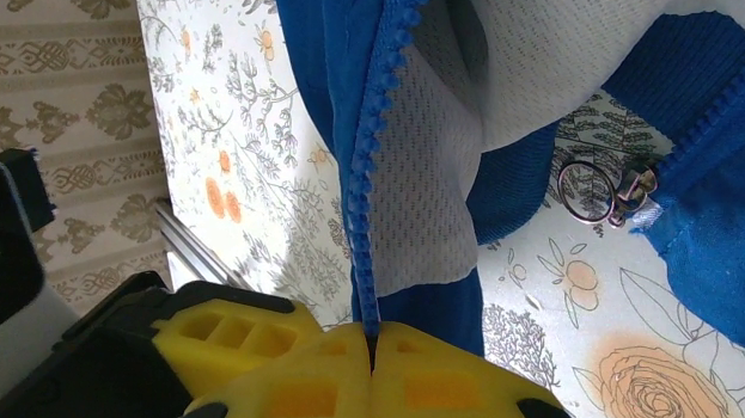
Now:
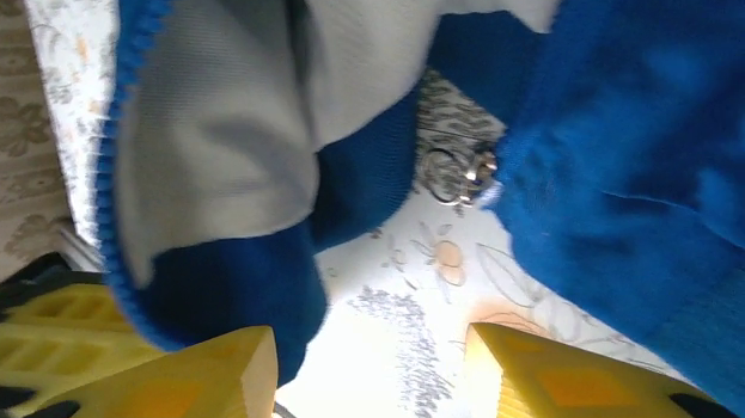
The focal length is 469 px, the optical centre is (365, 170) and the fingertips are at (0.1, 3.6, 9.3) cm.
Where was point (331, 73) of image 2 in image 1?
[492, 86]
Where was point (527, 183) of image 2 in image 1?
[701, 209]
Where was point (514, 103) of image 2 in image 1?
[698, 117]
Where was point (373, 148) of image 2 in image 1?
[511, 160]
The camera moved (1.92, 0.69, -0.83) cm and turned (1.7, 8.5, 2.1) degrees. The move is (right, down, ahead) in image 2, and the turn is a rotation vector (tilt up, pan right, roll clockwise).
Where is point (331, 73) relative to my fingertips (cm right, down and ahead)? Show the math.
Same point in image 1: (492, 86)
Lens distortion: small
Corrected for the turn = (492, 86) rotated by (-1.7, -8.5, -2.1) degrees = (416, 99)
Parallax in x = 416 − 331 = 85 px
Pixels from centre = 416 − 365 = 51 px
Depth = (focal length × move right − pixels from centre × move ahead) / parallax = (469 × 1.92 − 51 × (-0.83)) / 85 = (900.48 − (-42.33)) / 85 = 942.81 / 85 = 11.1 cm
Right of the camera = (x − centre x) × depth / focal length = (331 − 365) × 11.1 / 469 = -0.8 cm
Down from the camera = (y − centre y) × depth / focal length = (73 − 170) × 11.1 / 469 = -2.3 cm
From the fingertips = (right, down, depth) − fingertips = (-0.8, -2.3, 11.1) − (0.1, 3.6, 9.3) = (-0.9, -5.9, 1.8) cm
Between the fingers? no
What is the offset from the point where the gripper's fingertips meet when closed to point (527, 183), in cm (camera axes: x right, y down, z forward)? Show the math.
Same point in image 1: (701, 209)
Lens distortion: small
Corrected for the turn = (701, 209) rotated by (-1.7, -8.5, -2.1) degrees = (607, 209)
Parallax in x = 607 − 527 = 80 px
Pixels from centre = 607 − 365 = 242 px
Depth = (focal length × move right − pixels from centre × move ahead) / parallax = (469 × 1.92 − 242 × (-0.83)) / 80 = (900.48 − (-200.86)) / 80 = 1101.34 / 80 = 13.8 cm
Right of the camera = (x − centre x) × depth / focal length = (527 − 365) × 13.8 / 469 = 4.8 cm
Down from the camera = (y − centre y) × depth / focal length = (183 − 170) × 13.8 / 469 = 0.4 cm
From the fingertips = (right, down, depth) − fingertips = (4.8, 0.4, 13.8) − (0.1, 3.6, 9.3) = (4.7, -3.2, 4.5) cm
Between the fingers? no
